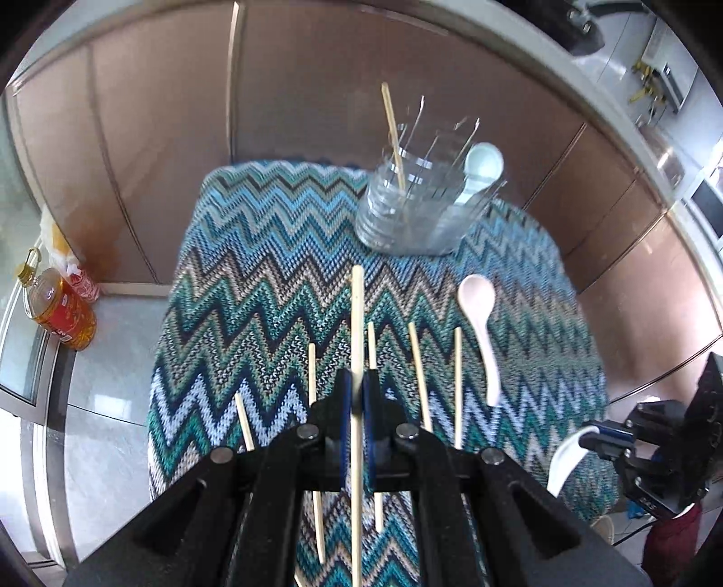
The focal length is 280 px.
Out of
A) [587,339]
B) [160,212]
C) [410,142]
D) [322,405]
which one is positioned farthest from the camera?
[160,212]

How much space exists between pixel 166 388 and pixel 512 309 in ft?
1.304

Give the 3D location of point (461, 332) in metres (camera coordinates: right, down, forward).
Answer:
(0.114, 0.030, 0.289)

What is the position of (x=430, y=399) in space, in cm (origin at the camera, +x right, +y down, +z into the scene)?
(6.7, 8.9, 24.1)

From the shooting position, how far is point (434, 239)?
30.6 centimetres

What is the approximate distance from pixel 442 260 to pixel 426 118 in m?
0.216

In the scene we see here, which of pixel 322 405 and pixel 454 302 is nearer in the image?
pixel 322 405

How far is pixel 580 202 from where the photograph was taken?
45.8cm

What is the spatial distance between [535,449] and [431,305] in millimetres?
211

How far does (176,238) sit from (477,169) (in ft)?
1.839

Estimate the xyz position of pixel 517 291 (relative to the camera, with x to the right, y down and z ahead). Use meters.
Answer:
(0.227, -0.019, 0.350)

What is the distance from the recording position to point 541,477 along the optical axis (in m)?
0.216

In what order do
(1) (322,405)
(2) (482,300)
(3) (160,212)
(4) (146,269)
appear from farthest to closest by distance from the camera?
(4) (146,269), (3) (160,212), (2) (482,300), (1) (322,405)

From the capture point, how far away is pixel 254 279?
0.852 feet

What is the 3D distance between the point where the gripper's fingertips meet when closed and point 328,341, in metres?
0.121

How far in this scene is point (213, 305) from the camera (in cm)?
23.2

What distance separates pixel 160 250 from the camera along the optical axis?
50.3cm

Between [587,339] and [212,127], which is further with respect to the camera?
[587,339]

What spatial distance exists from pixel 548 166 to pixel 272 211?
0.495 m

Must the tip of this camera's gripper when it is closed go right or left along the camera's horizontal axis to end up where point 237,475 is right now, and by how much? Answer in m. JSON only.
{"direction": "left", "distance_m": 0.034}

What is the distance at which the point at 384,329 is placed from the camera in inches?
10.57

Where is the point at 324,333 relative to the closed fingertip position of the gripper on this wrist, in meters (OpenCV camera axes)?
(-0.030, -0.008, 0.121)

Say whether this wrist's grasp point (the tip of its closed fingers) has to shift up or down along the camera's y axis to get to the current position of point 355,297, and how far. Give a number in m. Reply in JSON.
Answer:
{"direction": "up", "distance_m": 0.039}

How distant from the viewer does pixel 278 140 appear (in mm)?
348

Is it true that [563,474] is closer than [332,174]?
Yes

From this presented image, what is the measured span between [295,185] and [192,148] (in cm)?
19.2

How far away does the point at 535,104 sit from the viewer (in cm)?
28.1
